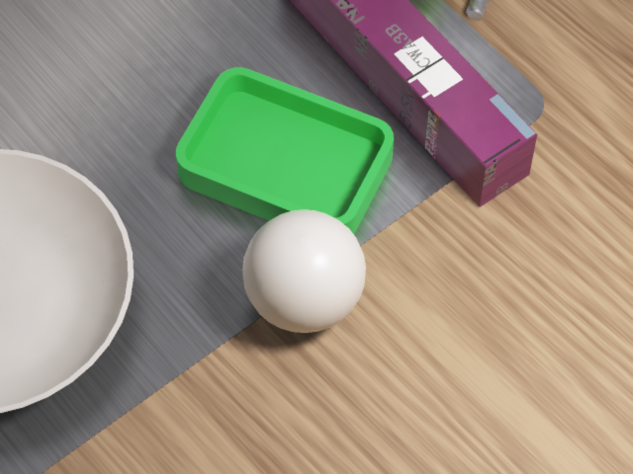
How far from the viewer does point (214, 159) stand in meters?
1.054

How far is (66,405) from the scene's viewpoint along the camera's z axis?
0.979 meters

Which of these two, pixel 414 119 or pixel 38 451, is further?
pixel 414 119

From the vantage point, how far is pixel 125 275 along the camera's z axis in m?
0.987

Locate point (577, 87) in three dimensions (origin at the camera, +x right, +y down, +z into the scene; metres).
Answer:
(0.156, -0.090, 1.085)

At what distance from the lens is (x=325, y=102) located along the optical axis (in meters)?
1.053

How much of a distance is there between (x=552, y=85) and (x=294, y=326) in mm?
238

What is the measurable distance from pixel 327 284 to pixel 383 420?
83 mm

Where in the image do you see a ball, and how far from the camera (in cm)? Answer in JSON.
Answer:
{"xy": [304, 271], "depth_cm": 94.9}

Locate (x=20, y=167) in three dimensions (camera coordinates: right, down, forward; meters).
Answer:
(-0.167, -0.039, 1.026)

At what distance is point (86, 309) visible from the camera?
0.998m

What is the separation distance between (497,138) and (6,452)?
12.54 inches

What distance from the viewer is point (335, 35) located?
108.3cm

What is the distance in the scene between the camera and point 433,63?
103.8 cm

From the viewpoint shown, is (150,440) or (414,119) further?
(414,119)

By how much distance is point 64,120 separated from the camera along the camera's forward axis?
107.1cm

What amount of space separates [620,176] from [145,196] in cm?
27.5

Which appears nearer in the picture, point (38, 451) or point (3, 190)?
point (38, 451)
